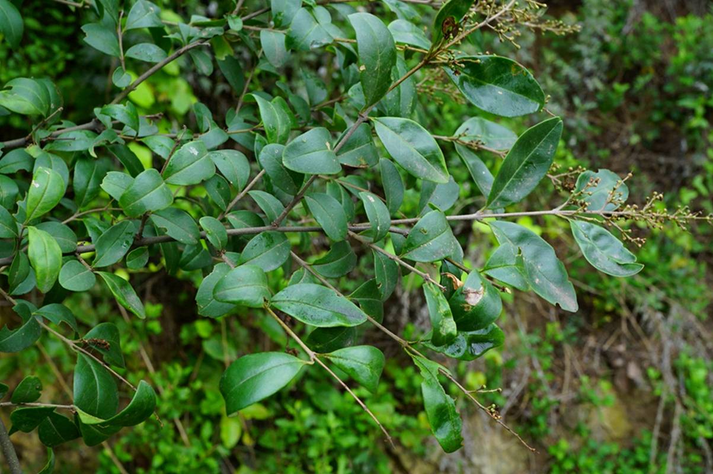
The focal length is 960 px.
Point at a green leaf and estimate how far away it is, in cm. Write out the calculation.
Pixel: (498, 85)
Opposite edges: (444, 67), (544, 103)
Size in the image = sqrt((544 - 444)**2 + (103 - 67)**2) = 106 px
Physical size ~ 6.4 cm
Distance = focal length * physical size / size in the image = 960 * 6.4 / 106 = 58.0 cm
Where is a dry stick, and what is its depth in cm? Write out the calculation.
Pixel: (412, 348)
Opposite edges: (292, 255), (534, 449)
Size in the image = sqrt((534 - 292)**2 + (449 - 255)**2) = 310 px
Physical size ~ 18.6 cm
Distance = focal length * physical size / size in the image = 960 * 18.6 / 310 = 57.6 cm
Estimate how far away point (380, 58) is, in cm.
55.2
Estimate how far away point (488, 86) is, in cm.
57.9
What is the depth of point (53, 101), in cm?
67.3
